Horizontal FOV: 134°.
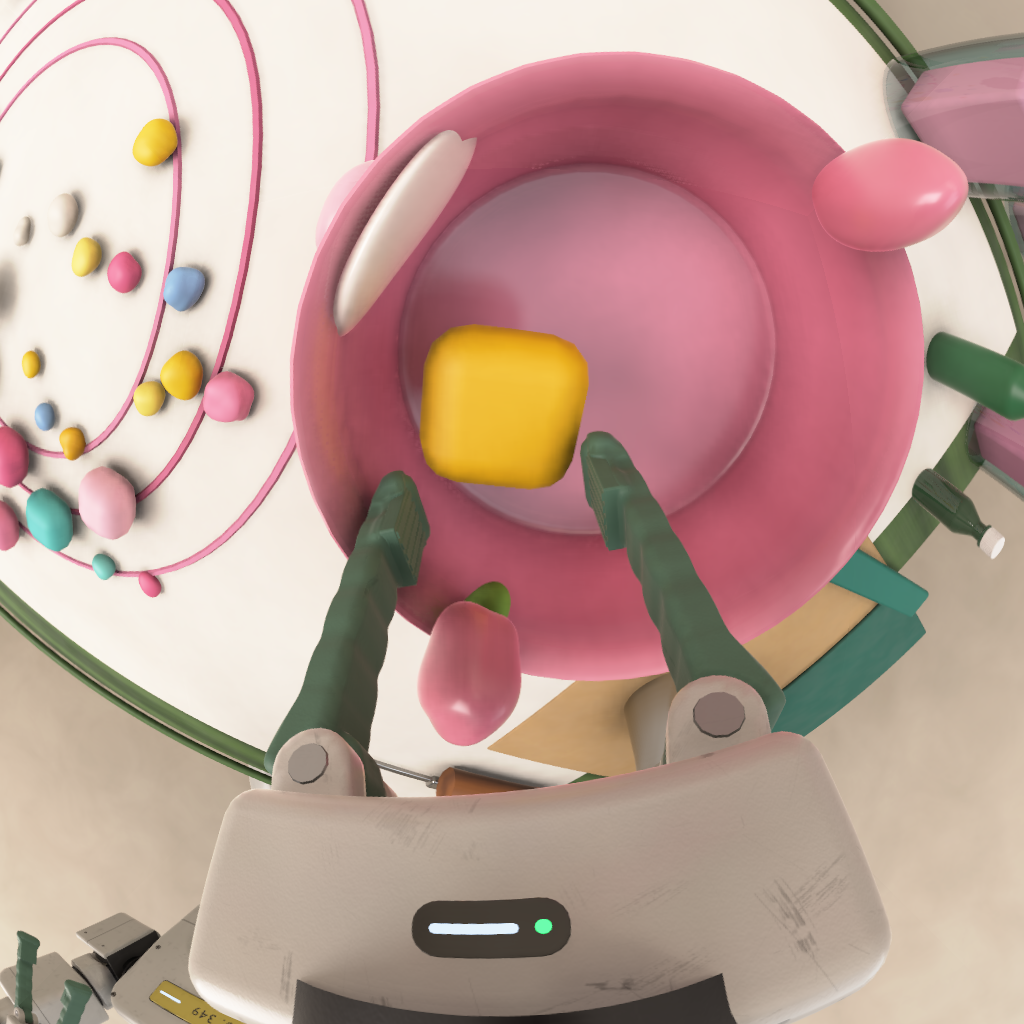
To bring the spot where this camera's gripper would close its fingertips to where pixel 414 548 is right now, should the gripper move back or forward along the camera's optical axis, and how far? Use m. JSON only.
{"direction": "back", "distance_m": 0.019}

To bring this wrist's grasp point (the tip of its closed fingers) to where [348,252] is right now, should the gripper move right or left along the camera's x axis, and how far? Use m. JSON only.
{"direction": "left", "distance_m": 0.045}

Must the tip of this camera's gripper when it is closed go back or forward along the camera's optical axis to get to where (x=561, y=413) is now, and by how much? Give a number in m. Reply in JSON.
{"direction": "back", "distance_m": 0.023}

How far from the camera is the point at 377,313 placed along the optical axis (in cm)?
17.6

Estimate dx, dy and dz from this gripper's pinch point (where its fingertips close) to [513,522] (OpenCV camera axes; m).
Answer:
(0.005, 0.016, 0.106)

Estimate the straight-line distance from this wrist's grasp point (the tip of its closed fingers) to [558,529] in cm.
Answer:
11.9

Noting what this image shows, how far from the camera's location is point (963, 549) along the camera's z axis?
102.4 cm

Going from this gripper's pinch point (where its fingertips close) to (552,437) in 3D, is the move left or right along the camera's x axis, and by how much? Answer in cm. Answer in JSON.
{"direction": "right", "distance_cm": 1.9}

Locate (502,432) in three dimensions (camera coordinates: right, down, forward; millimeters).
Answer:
(-3, -29, 155)

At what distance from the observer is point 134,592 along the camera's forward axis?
32.0 cm

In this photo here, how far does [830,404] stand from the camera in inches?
7.45

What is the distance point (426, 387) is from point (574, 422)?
5.6 centimetres

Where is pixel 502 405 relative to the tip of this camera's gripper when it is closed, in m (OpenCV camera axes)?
(0.001, -0.028, -0.026)

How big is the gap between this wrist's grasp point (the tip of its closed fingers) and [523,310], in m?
0.107

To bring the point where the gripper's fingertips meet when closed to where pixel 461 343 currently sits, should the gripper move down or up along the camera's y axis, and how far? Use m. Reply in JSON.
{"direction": "up", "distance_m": 0.049}

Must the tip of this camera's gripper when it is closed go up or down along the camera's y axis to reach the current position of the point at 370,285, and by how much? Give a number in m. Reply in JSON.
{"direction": "up", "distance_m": 0.060}

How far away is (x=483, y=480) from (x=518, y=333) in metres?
0.058

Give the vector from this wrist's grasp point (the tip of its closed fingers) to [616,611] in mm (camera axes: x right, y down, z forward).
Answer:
(63, 66, 62)

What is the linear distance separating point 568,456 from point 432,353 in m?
0.065

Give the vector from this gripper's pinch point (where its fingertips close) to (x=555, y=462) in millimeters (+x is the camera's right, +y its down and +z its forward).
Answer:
(21, -9, -12)
